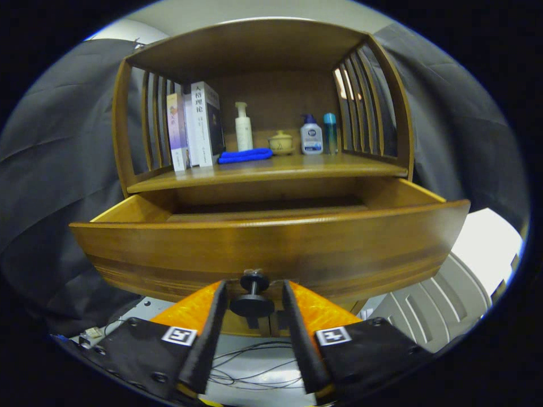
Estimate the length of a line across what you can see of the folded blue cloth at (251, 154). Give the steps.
Actual span ≈ 13.4 cm
Edges: (218, 158), (272, 152)
Apparent span = sqrt((272 - 218)^2 + (158 - 152)^2) = 54 px
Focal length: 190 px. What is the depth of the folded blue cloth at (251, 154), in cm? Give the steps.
Depth = focal length * actual span / apparent span = 190 * 13.4 / 54 = 47.1 cm
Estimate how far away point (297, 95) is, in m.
0.490
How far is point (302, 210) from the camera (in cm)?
41.0
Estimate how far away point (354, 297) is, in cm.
17.4
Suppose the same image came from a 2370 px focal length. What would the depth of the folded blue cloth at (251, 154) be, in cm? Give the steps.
Depth = focal length * actual span / apparent span = 2370 * 13.4 / 54 = 588.1 cm
